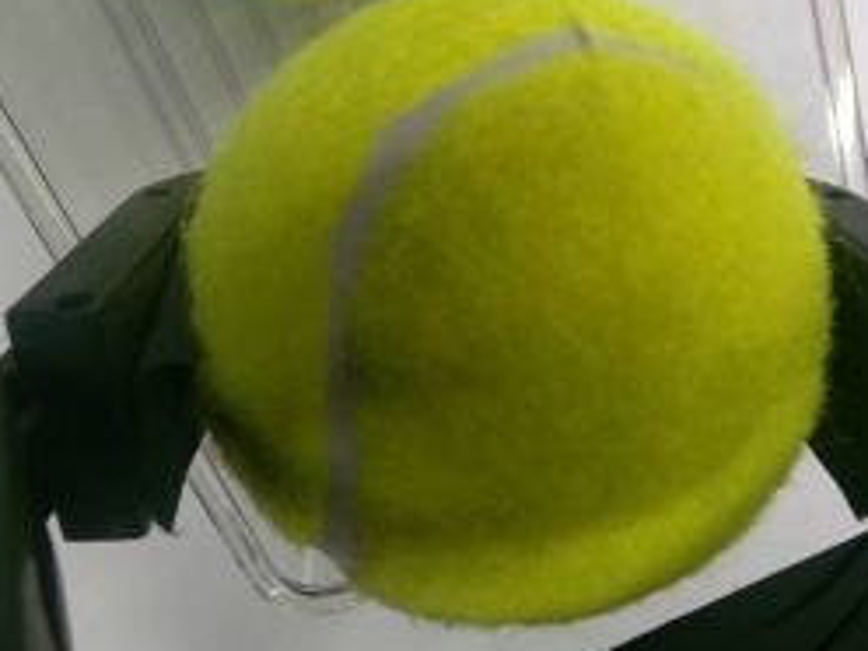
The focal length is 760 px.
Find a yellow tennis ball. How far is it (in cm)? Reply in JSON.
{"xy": [502, 243], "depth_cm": 5.2}
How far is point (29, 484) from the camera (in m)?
0.07
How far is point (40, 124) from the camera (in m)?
0.15
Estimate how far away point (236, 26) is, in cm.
15.0
